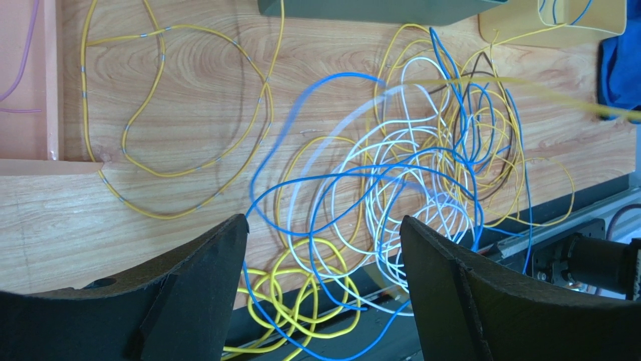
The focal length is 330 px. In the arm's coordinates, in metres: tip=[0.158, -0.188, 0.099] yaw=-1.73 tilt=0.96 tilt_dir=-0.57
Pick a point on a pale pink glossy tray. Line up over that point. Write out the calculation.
Pale pink glossy tray: pixel (32, 146)
Spot straight below the gripper: (259, 206)
Error right in the image ≈ -0.121 m
Error up in the image ≈ 0.036 m
Image right, in the arm's axes = (cos(yaw), sin(yaw)) = (cos(-1.73), sin(-1.73)) = (-0.159, -0.987)
Image up, in the arm's axes = (-sin(yaw), cos(yaw)) = (0.987, -0.159)
Move = error right · image right + error up · image up = -0.121 · (-0.159, -0.987) + 0.036 · (0.987, -0.159) = (0.055, 0.114) m
New position = tip + move = (0.158, -0.188) + (0.055, 0.114) = (0.213, -0.074) m
Distance to move = √(0.055² + 0.114²) = 0.127 m
Lined up before moving (within 0.02 m)? 0.127 ≥ 0.02, so no
